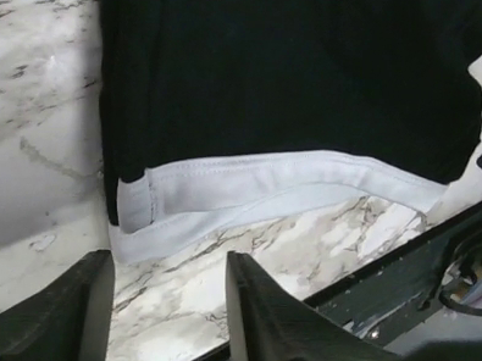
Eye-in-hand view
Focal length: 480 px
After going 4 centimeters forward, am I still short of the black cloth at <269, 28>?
Yep

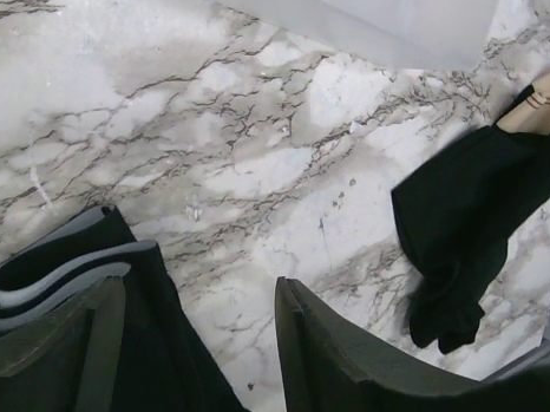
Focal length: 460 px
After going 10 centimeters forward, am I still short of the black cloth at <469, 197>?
Yep

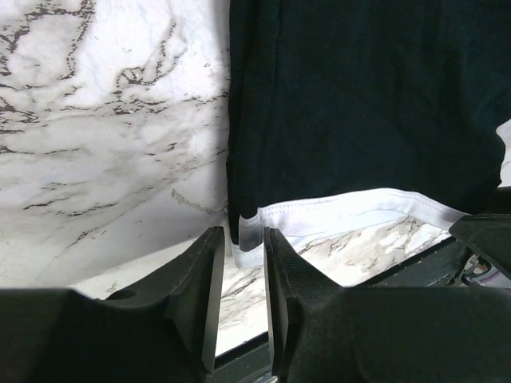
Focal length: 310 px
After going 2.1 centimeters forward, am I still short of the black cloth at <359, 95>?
Yep

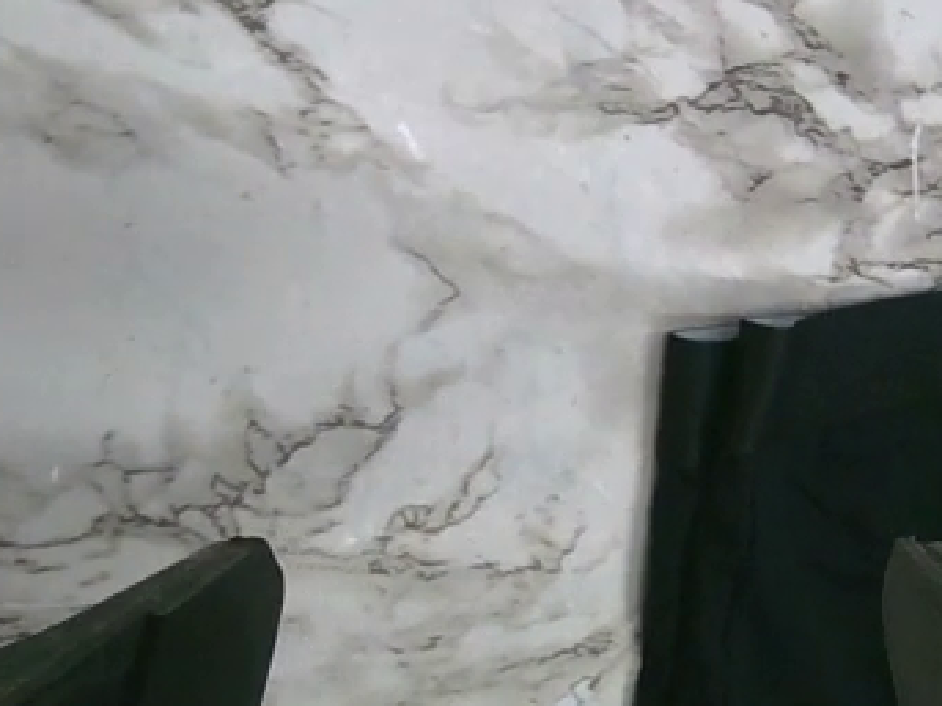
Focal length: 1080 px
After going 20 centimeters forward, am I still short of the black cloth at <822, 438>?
Nope

